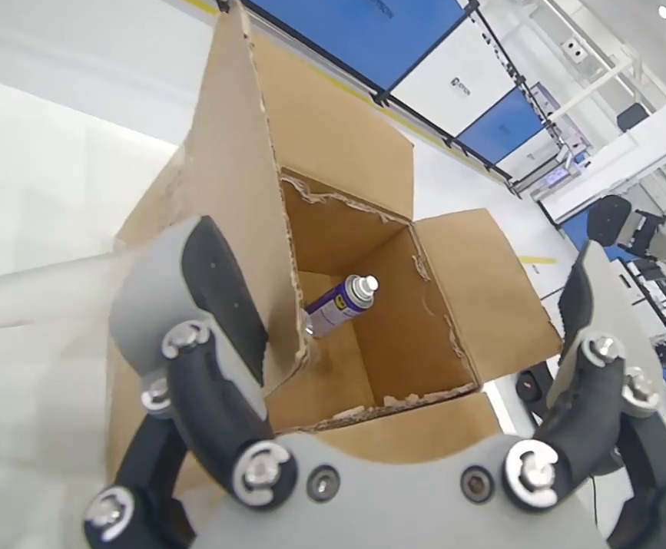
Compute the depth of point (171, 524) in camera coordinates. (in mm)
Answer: I'd estimate 83 mm.
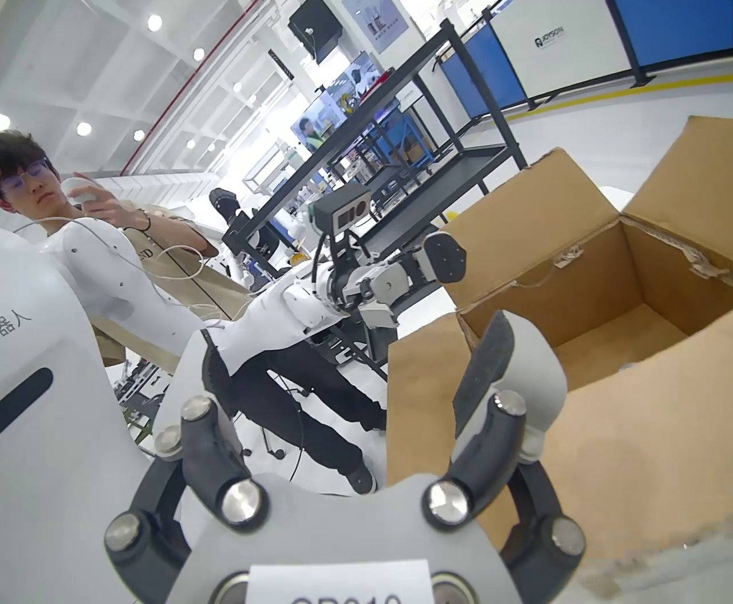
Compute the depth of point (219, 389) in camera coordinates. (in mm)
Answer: I'd estimate 90 mm.
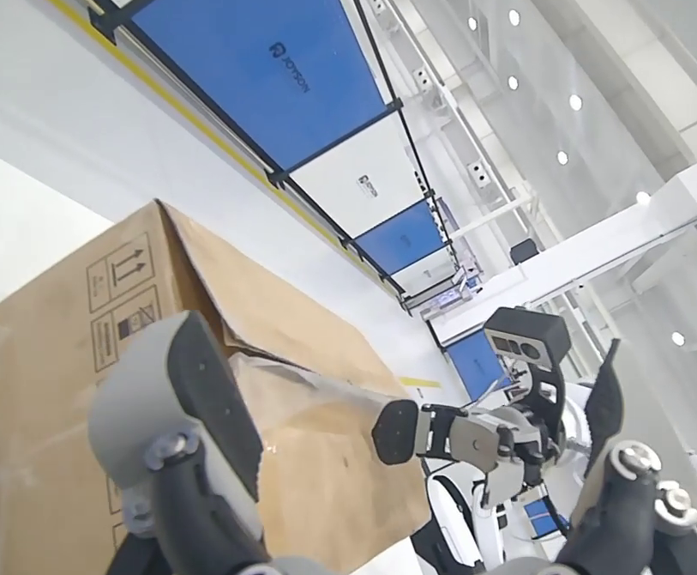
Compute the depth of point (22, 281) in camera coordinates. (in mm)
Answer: I'd estimate 351 mm.
